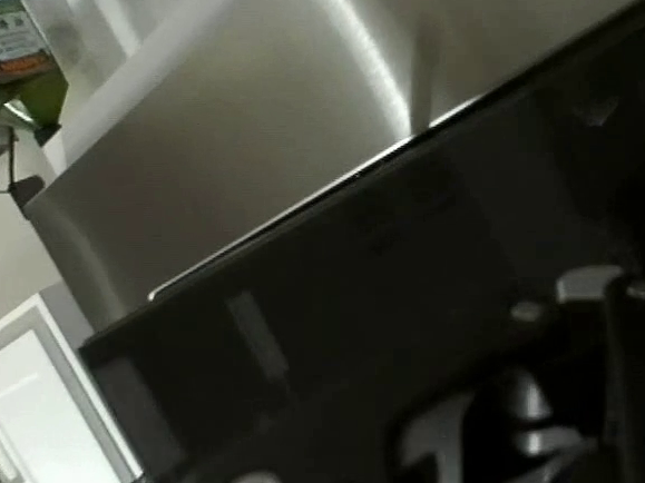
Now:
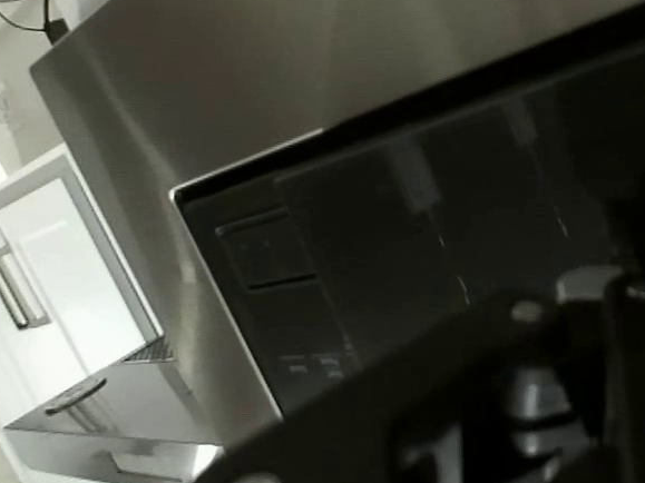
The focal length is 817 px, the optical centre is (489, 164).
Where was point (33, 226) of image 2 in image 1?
[5, 383]
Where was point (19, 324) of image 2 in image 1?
out of view
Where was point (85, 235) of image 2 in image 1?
[58, 384]
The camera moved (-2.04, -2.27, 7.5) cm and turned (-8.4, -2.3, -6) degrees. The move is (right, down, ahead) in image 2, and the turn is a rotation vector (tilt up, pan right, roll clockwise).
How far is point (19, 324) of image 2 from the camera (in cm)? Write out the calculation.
Match in image 1: out of view, so can't triangulate
Depth ≈ 145.7 cm
